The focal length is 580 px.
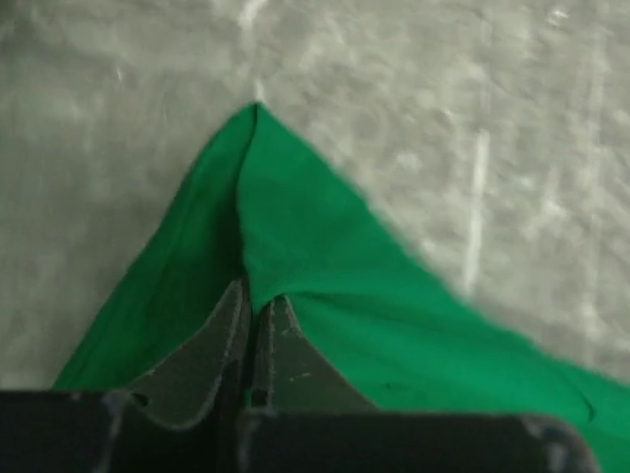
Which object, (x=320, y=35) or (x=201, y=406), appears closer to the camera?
(x=201, y=406)

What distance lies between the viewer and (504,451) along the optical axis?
3.2cm

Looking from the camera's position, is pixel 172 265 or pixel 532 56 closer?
pixel 172 265

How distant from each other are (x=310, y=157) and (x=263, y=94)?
33 millimetres

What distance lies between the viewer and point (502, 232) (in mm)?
314

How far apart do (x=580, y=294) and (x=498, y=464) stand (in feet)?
1.185

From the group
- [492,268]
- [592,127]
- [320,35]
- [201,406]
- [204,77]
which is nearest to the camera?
[201,406]

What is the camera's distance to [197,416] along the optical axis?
0.067 meters

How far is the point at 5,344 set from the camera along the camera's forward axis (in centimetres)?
18.3

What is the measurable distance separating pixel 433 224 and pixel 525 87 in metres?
0.097

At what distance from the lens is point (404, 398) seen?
0.887 feet

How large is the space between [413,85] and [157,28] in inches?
4.83

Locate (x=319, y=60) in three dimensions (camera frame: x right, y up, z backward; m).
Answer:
(0.002, 0.074, -0.240)

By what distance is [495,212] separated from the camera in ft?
1.014

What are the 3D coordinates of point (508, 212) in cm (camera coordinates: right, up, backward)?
(10.4, 1.3, -31.5)

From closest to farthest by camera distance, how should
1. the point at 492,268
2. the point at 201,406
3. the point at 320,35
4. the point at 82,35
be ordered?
the point at 201,406, the point at 82,35, the point at 320,35, the point at 492,268

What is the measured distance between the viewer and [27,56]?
17.9 centimetres

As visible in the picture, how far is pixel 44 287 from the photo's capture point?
0.188 meters

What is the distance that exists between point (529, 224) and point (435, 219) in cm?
7.3

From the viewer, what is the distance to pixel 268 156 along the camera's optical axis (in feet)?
0.752

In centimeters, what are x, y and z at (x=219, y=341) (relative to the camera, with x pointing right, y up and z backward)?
(-1.7, -1.9, -10.1)

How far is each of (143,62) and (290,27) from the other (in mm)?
64

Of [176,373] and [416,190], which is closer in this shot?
[176,373]
